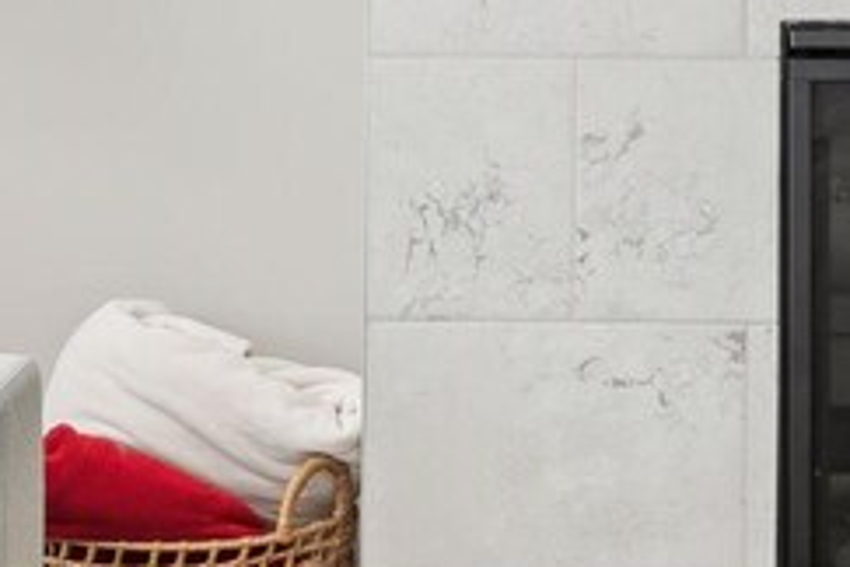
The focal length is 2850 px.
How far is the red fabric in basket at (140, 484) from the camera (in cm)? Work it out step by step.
Edge pixels: (44, 513), (262, 520)
True span ≈ 26.2 cm
Span in pixels = √((262 - 44)² + (520 - 513)²) = 218 px
Distance from the camera = focal length × true span / span in pixels = 2850 × 26.2 / 218 = 342.5 cm
